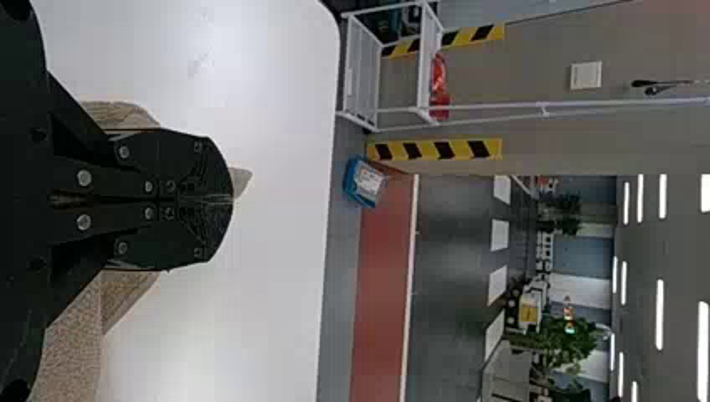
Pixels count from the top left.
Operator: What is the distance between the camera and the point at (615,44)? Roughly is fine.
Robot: Roughly 164 cm.
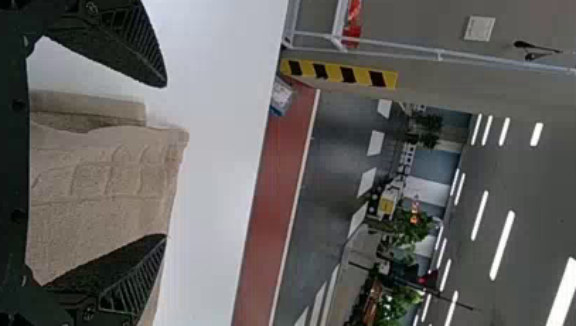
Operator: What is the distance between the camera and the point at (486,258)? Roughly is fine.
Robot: Roughly 610 cm.
